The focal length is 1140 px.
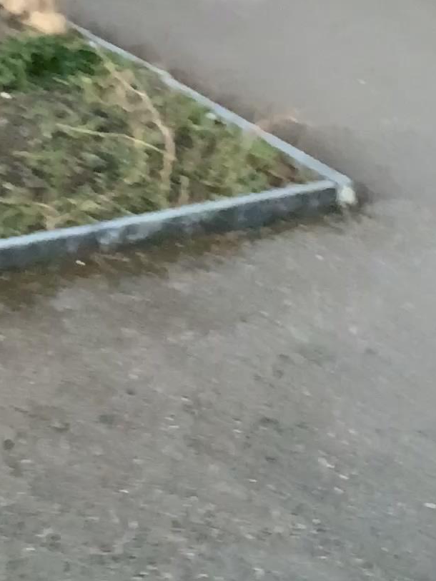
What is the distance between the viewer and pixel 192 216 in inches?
138

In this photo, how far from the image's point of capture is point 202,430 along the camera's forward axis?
2651 millimetres

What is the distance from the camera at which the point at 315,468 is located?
2.51 meters

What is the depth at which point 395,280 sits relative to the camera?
131 inches

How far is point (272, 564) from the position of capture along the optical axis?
224 centimetres

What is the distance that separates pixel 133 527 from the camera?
2339mm

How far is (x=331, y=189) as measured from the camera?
12.1 ft

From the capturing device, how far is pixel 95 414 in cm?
271

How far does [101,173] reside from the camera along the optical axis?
4028 mm
